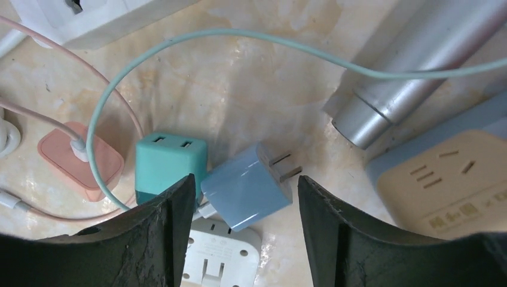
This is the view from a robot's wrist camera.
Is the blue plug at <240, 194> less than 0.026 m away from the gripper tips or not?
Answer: Yep
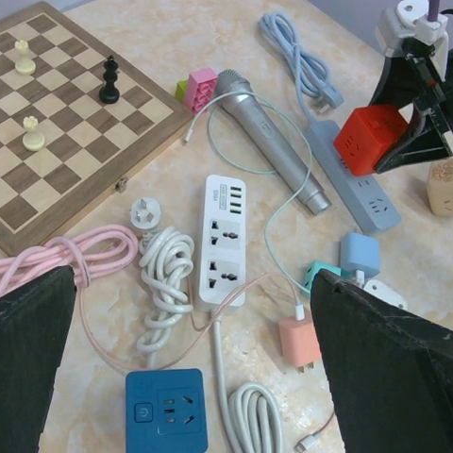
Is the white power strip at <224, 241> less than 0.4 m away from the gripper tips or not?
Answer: Yep
